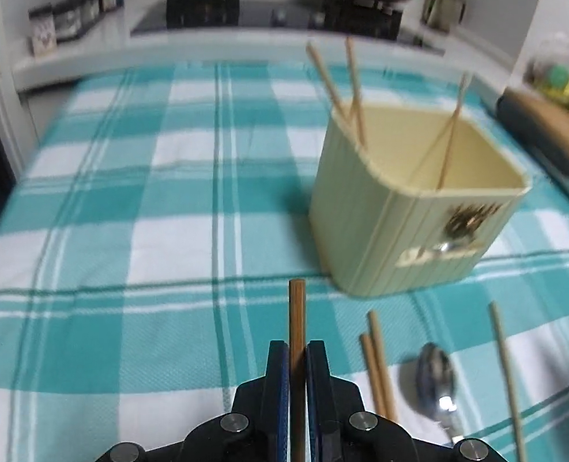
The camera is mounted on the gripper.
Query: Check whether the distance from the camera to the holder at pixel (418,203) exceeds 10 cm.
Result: Yes
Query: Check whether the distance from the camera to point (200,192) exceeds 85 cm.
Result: No
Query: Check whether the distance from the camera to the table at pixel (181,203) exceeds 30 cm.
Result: Yes
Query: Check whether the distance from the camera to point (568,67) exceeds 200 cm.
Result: No
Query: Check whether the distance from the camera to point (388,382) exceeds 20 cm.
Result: Yes
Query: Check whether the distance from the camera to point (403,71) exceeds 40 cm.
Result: Yes
